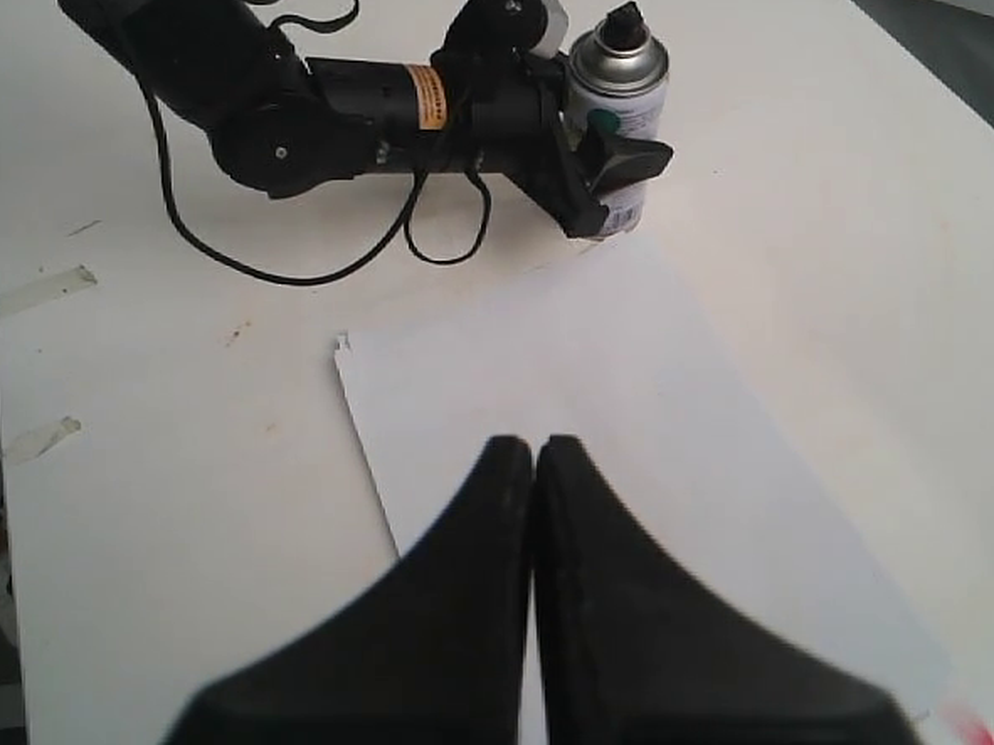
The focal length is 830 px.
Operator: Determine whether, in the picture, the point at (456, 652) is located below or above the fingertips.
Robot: In the picture, the point at (456, 652) is below the fingertips.
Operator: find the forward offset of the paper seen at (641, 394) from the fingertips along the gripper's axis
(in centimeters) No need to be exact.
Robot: The paper seen at (641, 394) is 34 cm ahead.
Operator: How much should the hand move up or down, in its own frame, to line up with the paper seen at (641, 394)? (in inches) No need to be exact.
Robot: Shift 6 in down.
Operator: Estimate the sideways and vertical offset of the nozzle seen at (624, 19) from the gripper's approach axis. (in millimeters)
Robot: You'd move 60 mm right and 63 mm up.
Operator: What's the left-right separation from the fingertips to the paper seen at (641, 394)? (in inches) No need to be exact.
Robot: About 3 in right.
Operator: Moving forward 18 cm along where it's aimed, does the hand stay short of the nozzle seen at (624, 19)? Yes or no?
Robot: yes
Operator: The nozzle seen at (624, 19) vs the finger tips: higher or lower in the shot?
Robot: The nozzle seen at (624, 19) is higher in the shot.
